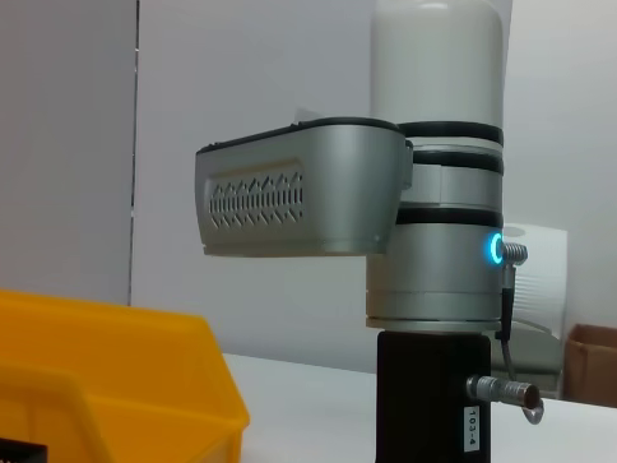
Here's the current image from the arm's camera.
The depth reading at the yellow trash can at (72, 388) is 13.9 inches.
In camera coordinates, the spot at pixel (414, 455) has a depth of 12.5 inches.
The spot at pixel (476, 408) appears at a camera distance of 12.6 inches.
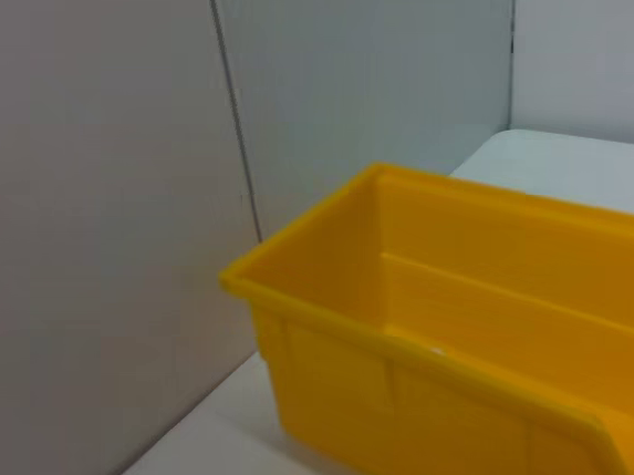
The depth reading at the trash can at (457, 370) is 10.2 inches.
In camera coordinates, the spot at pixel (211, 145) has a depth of 14.9 inches.
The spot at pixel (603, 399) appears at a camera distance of 14.7 inches.
